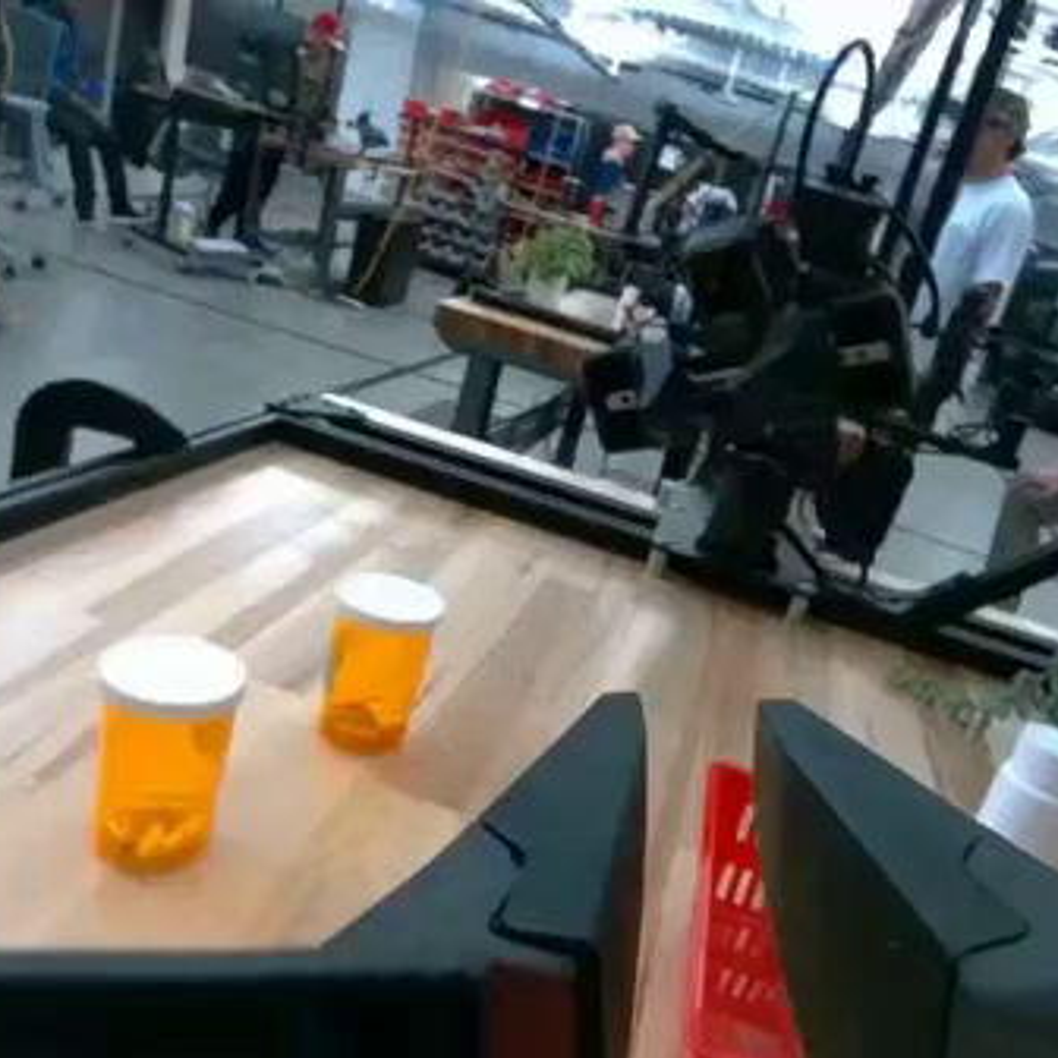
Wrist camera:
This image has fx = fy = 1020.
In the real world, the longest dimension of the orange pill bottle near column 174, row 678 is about 0.075 m.
